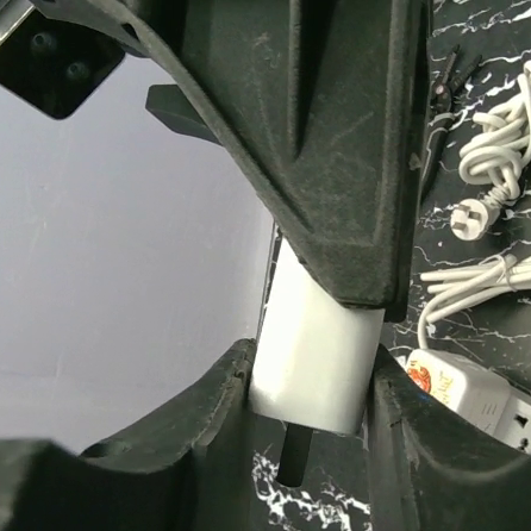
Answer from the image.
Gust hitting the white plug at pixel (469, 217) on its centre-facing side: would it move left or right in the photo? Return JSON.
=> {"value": "right"}
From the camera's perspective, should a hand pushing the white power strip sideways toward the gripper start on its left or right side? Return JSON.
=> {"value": "right"}
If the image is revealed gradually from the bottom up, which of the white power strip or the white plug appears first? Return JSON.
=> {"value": "the white power strip"}
